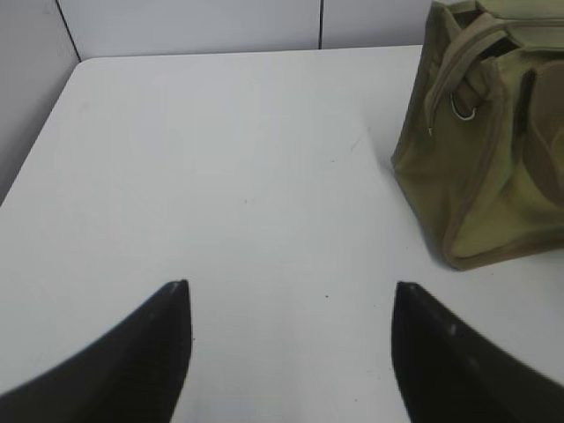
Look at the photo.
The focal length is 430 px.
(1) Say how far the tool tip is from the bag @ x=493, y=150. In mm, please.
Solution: 270 millimetres.
